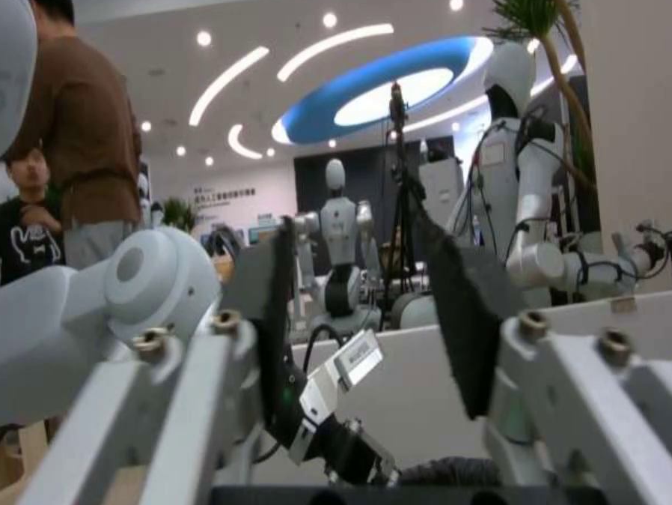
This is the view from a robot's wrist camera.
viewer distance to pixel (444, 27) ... 4.4 m
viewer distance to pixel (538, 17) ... 2.1 m
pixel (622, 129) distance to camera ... 1.7 m
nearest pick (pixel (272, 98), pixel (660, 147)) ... pixel (660, 147)
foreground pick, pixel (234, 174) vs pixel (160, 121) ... pixel (160, 121)
